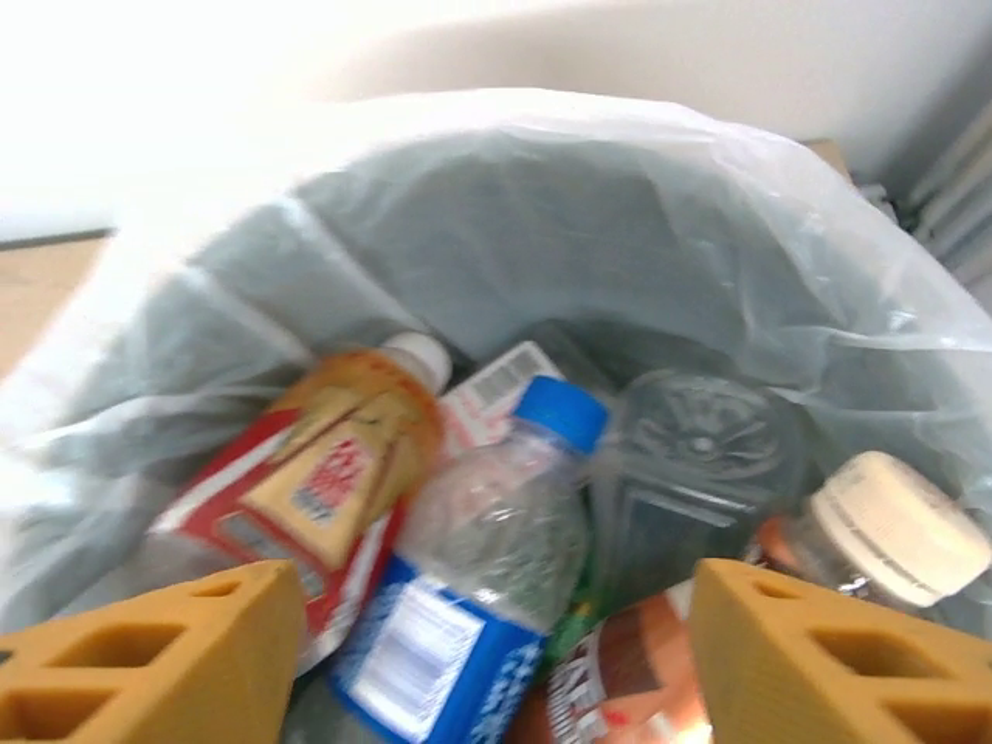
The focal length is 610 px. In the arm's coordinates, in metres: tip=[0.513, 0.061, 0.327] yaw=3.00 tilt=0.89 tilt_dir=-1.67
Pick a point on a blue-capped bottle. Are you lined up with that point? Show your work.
Blue-capped bottle: at (496, 543)
Going straight down, the gripper lands at: (513, 611)
Error right in the picture ≈ -0.005 m
Error up in the picture ≈ 0.019 m
Picture right, in the arm's axes = (cos(yaw), sin(yaw)) = (cos(3.00), sin(3.00)) = (-0.990, 0.141)
Picture up, in the arm's axes = (-sin(yaw), cos(yaw)) = (-0.141, -0.990)
Move = error right × picture right + error up × picture up = -0.005 × (-0.990, 0.141) + 0.019 × (-0.141, -0.990) = (0.002, -0.020) m
Target = tip + move = (0.513, 0.061) + (0.002, -0.020) = (0.515, 0.041) m
Length of the move = √(0.002² + (-0.020)²) = 0.02010 m
Lined up (within 0.02 m)? 0.02010 ≥ 0.02, so no
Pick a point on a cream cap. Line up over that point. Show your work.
Cream cap: at (899, 527)
Going straight down, the gripper lands at: (513, 611)
Error right in the picture ≈ 0.083 m
Error up in the picture ≈ 0.015 m
Picture right, in the arm's axes = (cos(yaw), sin(yaw)) = (cos(3.00), sin(3.00)) = (-0.990, 0.141)
Picture up, in the arm's axes = (-sin(yaw), cos(yaw)) = (-0.141, -0.990)
Move = error right × picture right + error up × picture up = 0.083 × (-0.990, 0.141) + 0.015 × (-0.141, -0.990) = (-0.084, -0.003) m
Target = tip + move = (0.513, 0.061) + (-0.084, -0.003) = (0.429, 0.058) m
Length of the move = √((-0.084)² + (-0.003)²) = 0.084 m
Lined up to begin with (within 0.02 m)? 0.084 ≥ 0.02, so no
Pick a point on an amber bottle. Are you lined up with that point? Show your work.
Amber bottle: at (335, 465)
Going straight down, the gripper lands at: (513, 611)
Error right in the picture ≈ -0.052 m
Error up in the picture ≈ 0.040 m
Picture right, in the arm's axes = (cos(yaw), sin(yaw)) = (cos(3.00), sin(3.00)) = (-0.990, 0.141)
Picture up, in the arm's axes = (-sin(yaw), cos(yaw)) = (-0.141, -0.990)
Move = error right × picture right + error up × picture up = -0.052 × (-0.990, 0.141) + 0.040 × (-0.141, -0.990) = (0.046, -0.047) m
Target = tip + move = (0.513, 0.061) + (0.046, -0.047) = (0.559, 0.014) m
Length of the move = √(0.046² + (-0.047)²) = 0.066 m
Lined up (within 0.02 m)? 0.066 ≥ 0.02, so no
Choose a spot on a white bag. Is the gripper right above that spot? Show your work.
White bag: at (620, 202)
Going straight down, the gripper lands at: (513, 611)
Error right in the picture ≈ 0.033 m
Error up in the picture ≈ 0.114 m
Picture right, in the arm's axes = (cos(yaw), sin(yaw)) = (cos(3.00), sin(3.00)) = (-0.990, 0.141)
Picture up, in the arm's axes = (-sin(yaw), cos(yaw)) = (-0.141, -0.990)
Move = error right × picture right + error up × picture up = 0.033 × (-0.990, 0.141) + 0.114 × (-0.141, -0.990) = (-0.049, -0.108) m
Target = tip + move = (0.513, 0.061) + (-0.049, -0.108) = (0.464, -0.047) m
Length of the move = √((-0.049)² + (-0.108)²) = 0.119 m
Lined up (within 0.02 m)? 0.119 ≥ 0.02, so no
